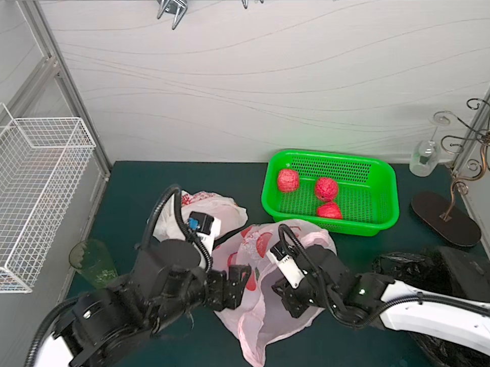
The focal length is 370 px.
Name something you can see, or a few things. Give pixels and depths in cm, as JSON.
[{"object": "clear glass bottle", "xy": [425, 159], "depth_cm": 97.8}, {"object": "white wire basket", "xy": [26, 173], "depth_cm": 77.9}]
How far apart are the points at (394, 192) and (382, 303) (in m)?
0.542
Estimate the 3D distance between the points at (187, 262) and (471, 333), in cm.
37.4
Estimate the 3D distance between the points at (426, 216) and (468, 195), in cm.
26.2
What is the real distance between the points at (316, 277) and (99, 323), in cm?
33.2
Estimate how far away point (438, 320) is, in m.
0.510
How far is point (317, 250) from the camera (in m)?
0.643
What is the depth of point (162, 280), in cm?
43.7
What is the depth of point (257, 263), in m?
0.846
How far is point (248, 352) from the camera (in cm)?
65.5
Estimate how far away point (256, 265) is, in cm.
83.9
